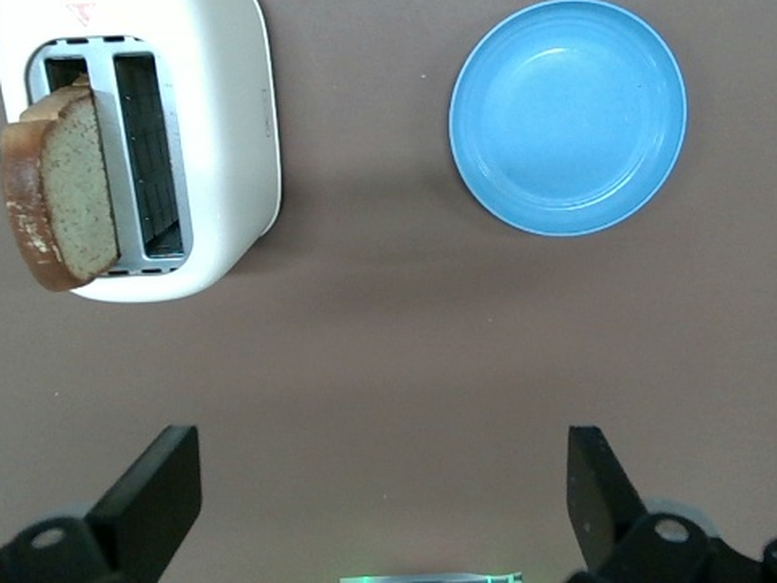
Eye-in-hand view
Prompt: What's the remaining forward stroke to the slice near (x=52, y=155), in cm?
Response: 17.2

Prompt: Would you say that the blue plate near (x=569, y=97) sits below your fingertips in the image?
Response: no

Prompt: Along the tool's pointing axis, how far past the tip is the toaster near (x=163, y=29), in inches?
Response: 8.5

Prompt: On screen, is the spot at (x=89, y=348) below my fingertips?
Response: no

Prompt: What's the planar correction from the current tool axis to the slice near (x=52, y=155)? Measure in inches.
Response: 7.4 to the left, then 2.8 up

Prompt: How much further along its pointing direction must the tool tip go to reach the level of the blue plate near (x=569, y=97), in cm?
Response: 38.1

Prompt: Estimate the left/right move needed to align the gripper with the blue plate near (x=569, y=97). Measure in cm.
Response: 13.2 to the right

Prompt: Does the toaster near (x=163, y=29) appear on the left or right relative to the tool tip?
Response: left

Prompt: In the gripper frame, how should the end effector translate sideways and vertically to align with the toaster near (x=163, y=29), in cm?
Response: 14.4 to the left, then 14.6 up

